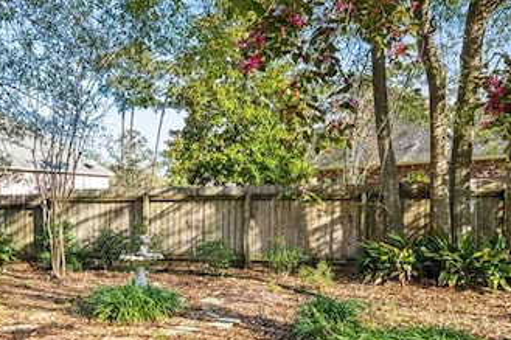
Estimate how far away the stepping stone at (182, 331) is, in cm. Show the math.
Edges: (160, 332), (199, 328)
Actual size: about 31.2 cm
Apparent size = sqrt((199 - 160)^2 + (332 - 328)^2) = 39 px
Focal length: about 530 px
Depth = focal length * actual size / apparent size = 530 * 31.2 / 39 = 424.0 cm
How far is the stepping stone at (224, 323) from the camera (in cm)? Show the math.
Edges: (207, 322), (239, 322)
Actual size: about 27.0 cm
Apparent size = 239 - 207 = 32 px
Depth = focal length * actual size / apparent size = 530 * 27.0 / 32 = 447.2 cm
